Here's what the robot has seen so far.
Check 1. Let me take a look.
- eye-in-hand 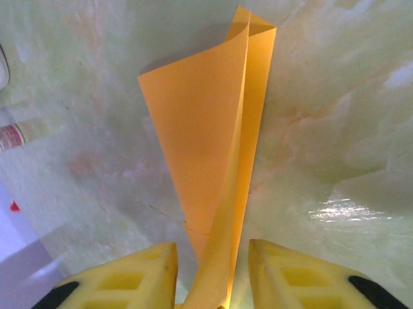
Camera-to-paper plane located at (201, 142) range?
Its depth is about 5.1 inches.

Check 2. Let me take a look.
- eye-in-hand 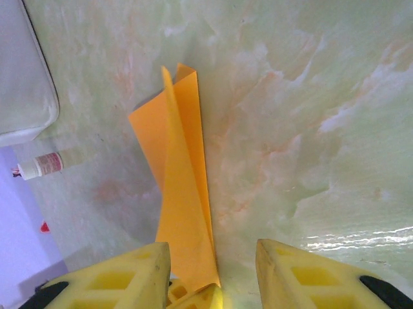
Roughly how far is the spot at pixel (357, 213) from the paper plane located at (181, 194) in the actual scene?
Looks like 4.3 inches.

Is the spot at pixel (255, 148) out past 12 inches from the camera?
nope

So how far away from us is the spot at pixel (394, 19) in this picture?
The camera is 3.3 inches from the spot at pixel (394, 19).

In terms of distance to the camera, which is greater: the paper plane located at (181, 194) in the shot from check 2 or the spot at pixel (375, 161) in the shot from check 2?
That's the paper plane located at (181, 194) in the shot from check 2.

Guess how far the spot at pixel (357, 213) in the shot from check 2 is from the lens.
Roughly 4.4 inches from the viewpoint.

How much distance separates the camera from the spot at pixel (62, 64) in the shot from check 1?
The depth is 7.4 inches.

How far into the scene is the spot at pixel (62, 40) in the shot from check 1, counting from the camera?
The camera is 6.8 inches from the spot at pixel (62, 40) in the shot from check 1.

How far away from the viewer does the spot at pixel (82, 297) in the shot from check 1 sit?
2.3 inches from the camera.

